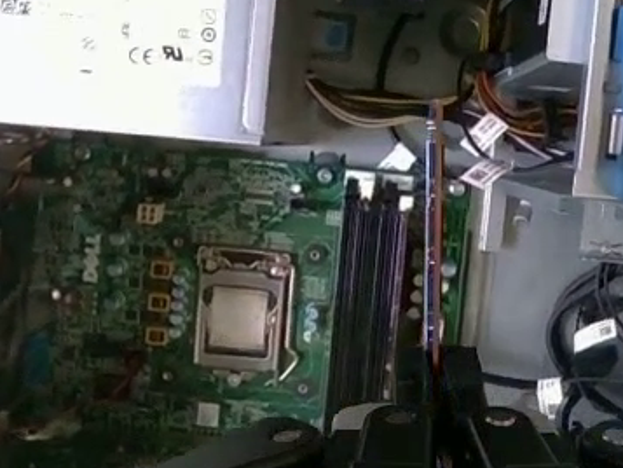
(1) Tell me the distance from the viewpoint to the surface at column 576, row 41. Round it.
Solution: It's roughly 22 centimeters from the lens.
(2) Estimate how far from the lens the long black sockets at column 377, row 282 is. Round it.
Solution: It's 37 centimeters away.
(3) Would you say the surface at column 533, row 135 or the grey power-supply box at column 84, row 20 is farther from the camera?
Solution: That would be the surface at column 533, row 135.
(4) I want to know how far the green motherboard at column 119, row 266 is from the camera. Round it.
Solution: Somewhere near 39 centimeters.
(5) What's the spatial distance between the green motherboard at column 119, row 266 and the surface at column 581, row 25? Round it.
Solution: ~27 centimeters
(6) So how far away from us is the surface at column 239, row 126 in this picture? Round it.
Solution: It's 23 centimeters away.
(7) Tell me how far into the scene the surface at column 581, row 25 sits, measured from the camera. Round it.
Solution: Close to 22 centimeters.
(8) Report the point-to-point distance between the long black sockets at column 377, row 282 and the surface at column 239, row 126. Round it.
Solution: About 16 centimeters.
